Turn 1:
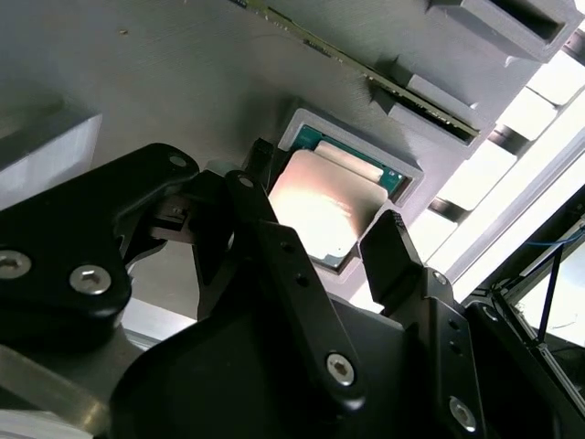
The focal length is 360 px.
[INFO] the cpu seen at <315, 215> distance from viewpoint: 15 cm
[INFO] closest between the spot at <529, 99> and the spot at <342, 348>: the spot at <342, 348>
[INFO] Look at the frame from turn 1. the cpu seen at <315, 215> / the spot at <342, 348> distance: 8 cm
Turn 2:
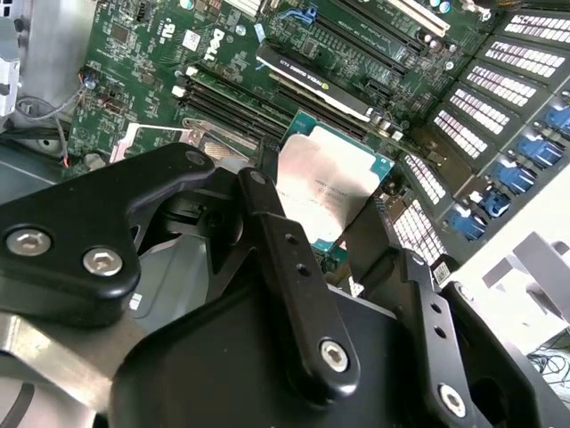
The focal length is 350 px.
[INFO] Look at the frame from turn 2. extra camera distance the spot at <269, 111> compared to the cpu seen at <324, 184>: 17 cm
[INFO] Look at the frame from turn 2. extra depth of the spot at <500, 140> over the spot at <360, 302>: 13 cm
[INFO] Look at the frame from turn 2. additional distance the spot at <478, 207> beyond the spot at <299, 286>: 16 cm
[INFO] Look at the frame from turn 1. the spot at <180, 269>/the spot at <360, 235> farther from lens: the spot at <180, 269>
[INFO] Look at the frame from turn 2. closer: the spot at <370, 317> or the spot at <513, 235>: the spot at <370, 317>
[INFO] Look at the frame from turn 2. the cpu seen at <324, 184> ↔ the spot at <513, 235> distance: 13 cm
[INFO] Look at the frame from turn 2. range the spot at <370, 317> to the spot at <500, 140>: 19 cm
